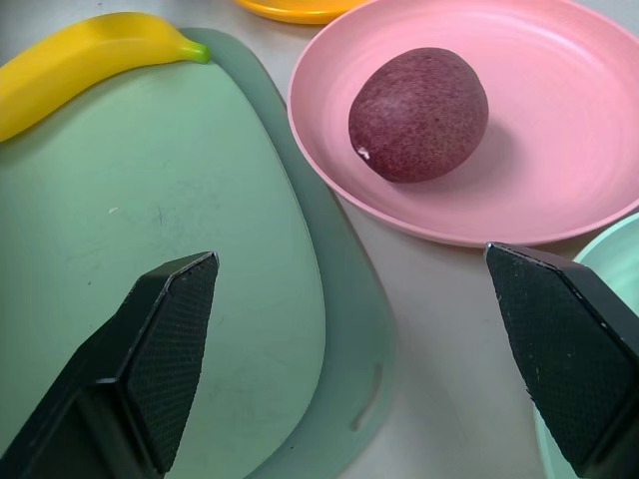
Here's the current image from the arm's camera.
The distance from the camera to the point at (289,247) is 19.3 cm.
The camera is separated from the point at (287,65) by 27.0 cm.
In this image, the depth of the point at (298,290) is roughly 18.1 cm.
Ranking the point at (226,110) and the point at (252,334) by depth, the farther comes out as the point at (226,110).
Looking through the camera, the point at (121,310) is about 6.9 cm away.
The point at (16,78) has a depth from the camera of 23.7 cm.
